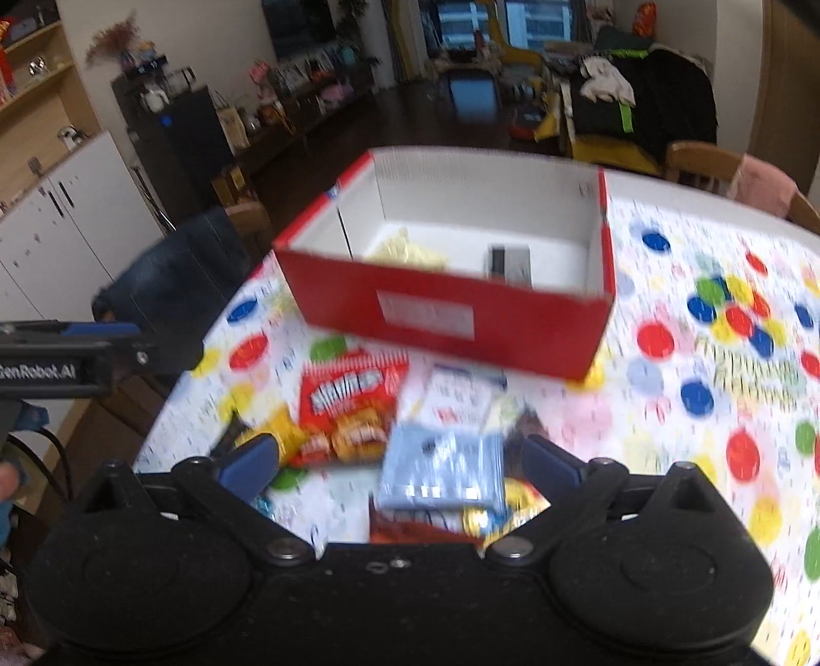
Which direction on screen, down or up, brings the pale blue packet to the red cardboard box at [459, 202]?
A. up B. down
A. up

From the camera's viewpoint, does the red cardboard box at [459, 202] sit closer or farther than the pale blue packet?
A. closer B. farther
B. farther

